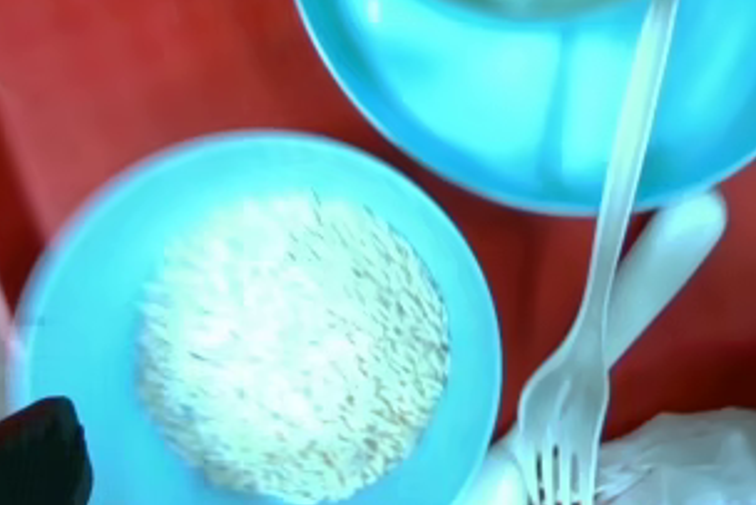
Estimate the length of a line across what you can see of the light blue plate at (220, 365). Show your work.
True size ≈ 12.8 cm
Edge pixels: (13, 365), (501, 365)
Size in pixels = 501 − 13 = 488 px
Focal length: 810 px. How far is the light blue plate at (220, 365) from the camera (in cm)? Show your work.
Depth = focal length × true size ÷ size in pixels = 810 × 12.8 ÷ 488 = 21.2 cm
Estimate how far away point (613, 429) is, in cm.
26.0
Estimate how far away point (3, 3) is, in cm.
24.4
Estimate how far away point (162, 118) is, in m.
0.248
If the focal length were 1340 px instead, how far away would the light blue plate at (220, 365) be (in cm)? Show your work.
Depth = focal length × true size ÷ size in pixels = 1340 × 12.8 ÷ 488 = 35.1 cm
